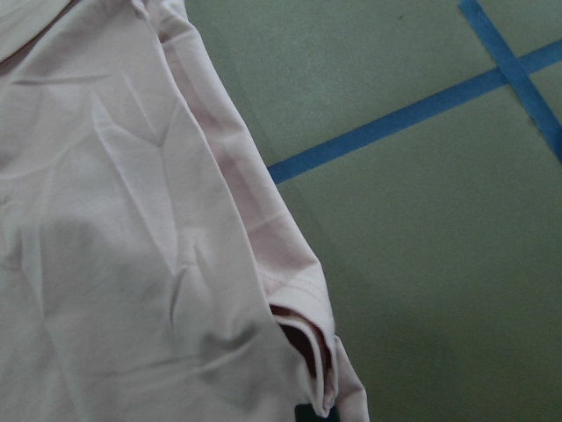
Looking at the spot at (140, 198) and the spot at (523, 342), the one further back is the spot at (140, 198).
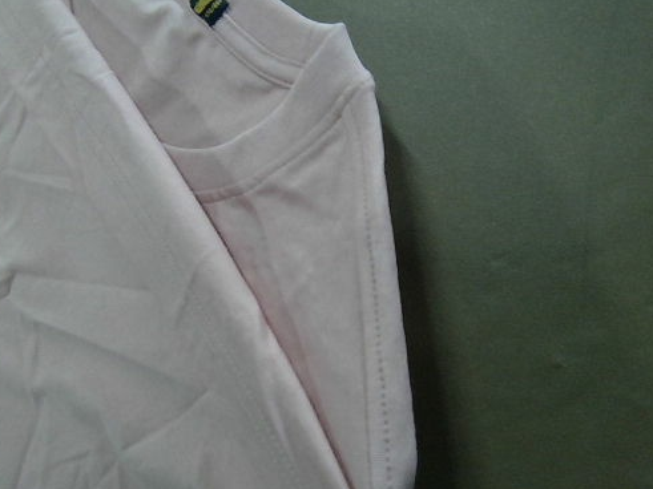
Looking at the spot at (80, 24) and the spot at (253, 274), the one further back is the spot at (80, 24).
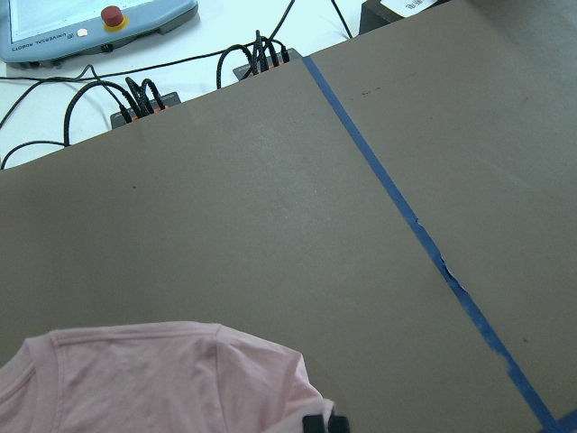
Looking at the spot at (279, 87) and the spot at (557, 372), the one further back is the spot at (279, 87).
